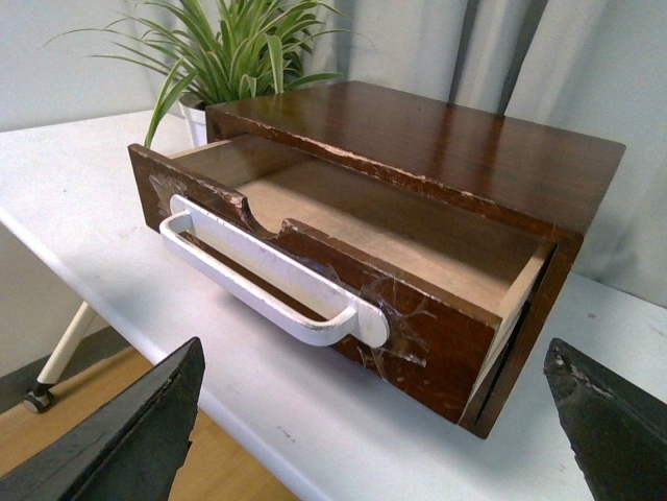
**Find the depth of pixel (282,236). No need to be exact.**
0.27 meters

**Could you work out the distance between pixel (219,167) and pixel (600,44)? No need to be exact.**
0.44 meters

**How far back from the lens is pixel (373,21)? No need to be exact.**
0.60 meters

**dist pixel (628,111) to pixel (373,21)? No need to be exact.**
0.36 meters

